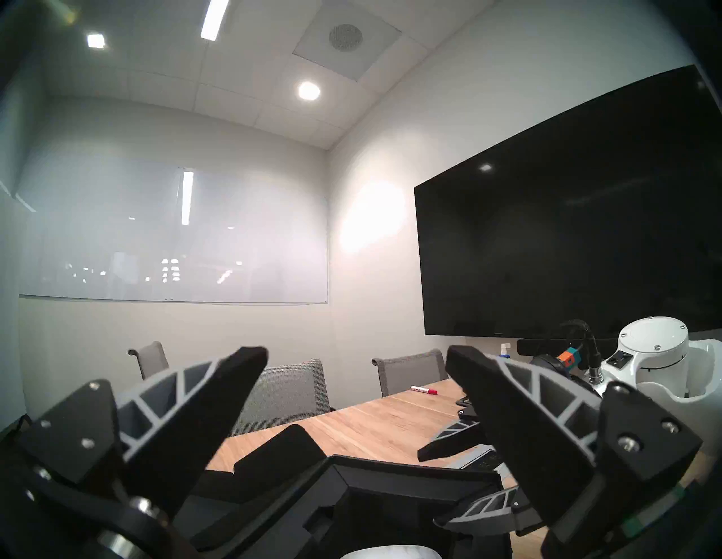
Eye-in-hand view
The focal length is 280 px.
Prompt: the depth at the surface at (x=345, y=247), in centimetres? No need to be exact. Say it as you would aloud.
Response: two hundred seventy-two centimetres

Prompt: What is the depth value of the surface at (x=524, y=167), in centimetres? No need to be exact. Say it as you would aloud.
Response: one hundred eighteen centimetres

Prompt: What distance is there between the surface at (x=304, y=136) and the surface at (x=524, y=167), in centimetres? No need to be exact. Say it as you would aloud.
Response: two hundred forty-two centimetres

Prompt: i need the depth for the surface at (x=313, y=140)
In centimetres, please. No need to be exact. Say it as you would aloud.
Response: two hundred ninety-eight centimetres

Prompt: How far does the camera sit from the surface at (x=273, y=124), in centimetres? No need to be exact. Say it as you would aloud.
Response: two hundred sixty-seven centimetres

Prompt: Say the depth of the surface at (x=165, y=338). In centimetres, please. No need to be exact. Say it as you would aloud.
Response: two hundred five centimetres

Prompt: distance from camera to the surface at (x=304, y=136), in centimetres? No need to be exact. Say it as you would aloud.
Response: two hundred ninety centimetres

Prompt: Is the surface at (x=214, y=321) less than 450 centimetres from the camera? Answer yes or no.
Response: yes

